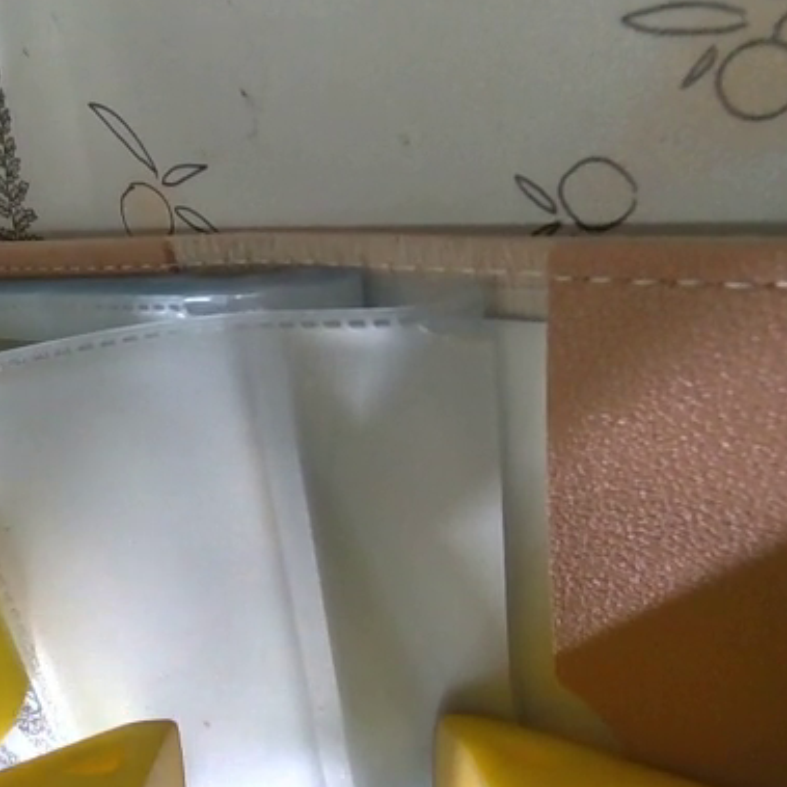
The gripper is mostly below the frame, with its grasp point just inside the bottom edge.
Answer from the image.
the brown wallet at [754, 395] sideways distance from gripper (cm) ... right by 3.1
